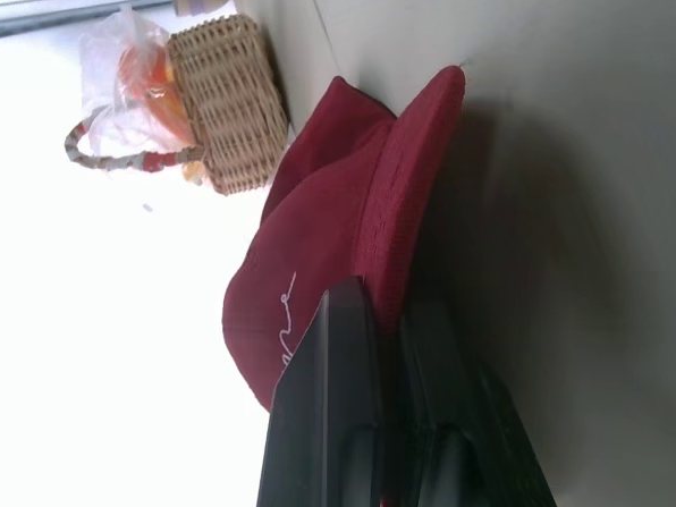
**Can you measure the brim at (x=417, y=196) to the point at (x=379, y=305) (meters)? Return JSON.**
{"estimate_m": 0.019}

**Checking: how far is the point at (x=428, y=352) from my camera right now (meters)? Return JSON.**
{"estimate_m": 0.067}

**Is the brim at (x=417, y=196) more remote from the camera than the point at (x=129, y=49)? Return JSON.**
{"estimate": false}

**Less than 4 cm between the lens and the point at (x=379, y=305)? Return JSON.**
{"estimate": false}

